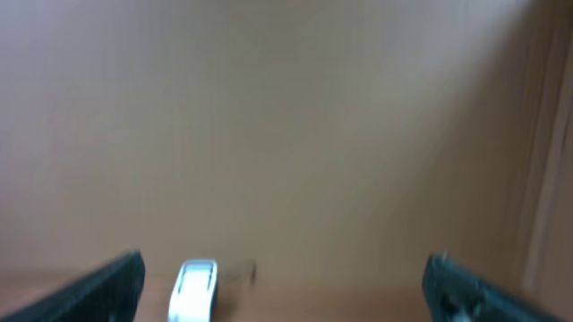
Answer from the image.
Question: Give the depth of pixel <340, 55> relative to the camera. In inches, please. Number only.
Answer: 25

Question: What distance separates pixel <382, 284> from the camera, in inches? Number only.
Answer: 29

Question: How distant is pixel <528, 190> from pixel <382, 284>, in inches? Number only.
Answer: 16

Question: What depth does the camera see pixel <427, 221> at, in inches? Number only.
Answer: 28

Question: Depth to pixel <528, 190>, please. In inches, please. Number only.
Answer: 26

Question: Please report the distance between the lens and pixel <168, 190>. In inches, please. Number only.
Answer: 29

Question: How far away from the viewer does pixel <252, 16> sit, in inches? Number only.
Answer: 24

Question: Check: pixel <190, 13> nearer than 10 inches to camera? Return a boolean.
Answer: false

